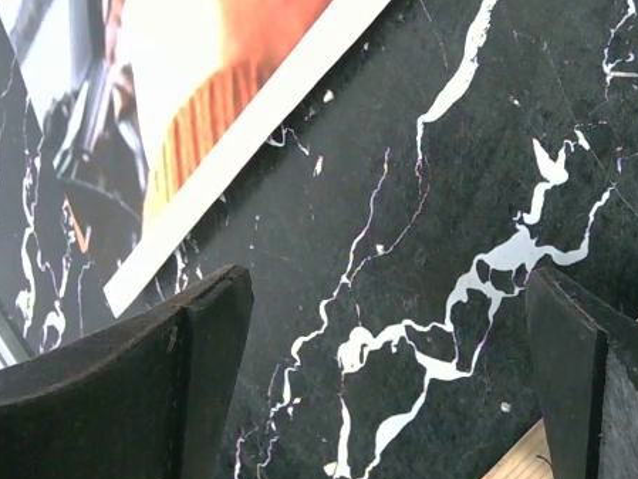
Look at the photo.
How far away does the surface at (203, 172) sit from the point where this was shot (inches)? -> That's 10.0 in.
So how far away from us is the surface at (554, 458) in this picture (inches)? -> Looks like 4.7 in.
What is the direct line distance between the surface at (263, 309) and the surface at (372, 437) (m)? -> 0.065 m or so.
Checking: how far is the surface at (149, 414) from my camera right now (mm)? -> 99 mm, roughly.
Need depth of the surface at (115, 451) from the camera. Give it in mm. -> That's 89 mm.
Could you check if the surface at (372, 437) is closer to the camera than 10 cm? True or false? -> False.
